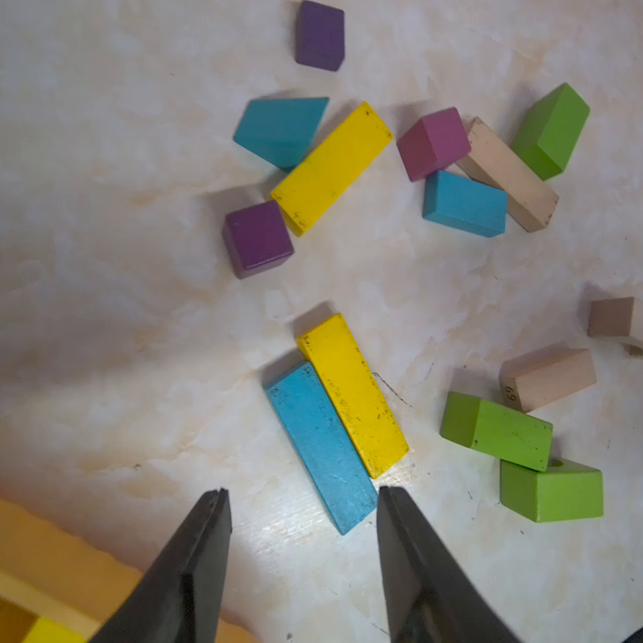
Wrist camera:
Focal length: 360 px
<question>tell me up or down in the wrist image to point at the teal block @ (276, 130)
[A] down
[B] up</question>
<answer>B</answer>
<question>With 9 in more along my pointing direction, would I still be short of the yellow bar @ (330, 349)?
[A] No
[B] Yes</question>
<answer>A</answer>
<question>Sideways adjustment for the yellow bar @ (330, 349)?</question>
<answer>Right by 0.7 in.</answer>
<question>how far sideways is the teal block @ (276, 130) from the tool tip</question>
<answer>Left by 0.5 in.</answer>
<question>How far forward is the teal block @ (276, 130), measured from the fingertips along where the gripper points?
[A] 9.5 in
[B] 6.5 in</question>
<answer>B</answer>
